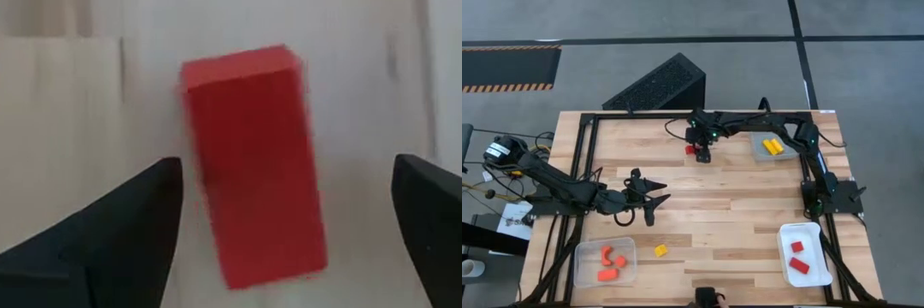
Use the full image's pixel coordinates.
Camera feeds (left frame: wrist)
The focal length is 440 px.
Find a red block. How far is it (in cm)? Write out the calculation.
Pixel: (253, 165)
Edges: (201, 177), (313, 158)
Size in the image = sqrt((313 - 201)^2 + (177 - 158)^2) = 114 px
True size ≈ 2.6 cm
Depth = focal length * true size / size in the image = 440 * 2.6 / 114 = 10.0 cm
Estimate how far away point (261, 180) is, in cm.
10.1
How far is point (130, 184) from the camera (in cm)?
8.8
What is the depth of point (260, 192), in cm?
10.2
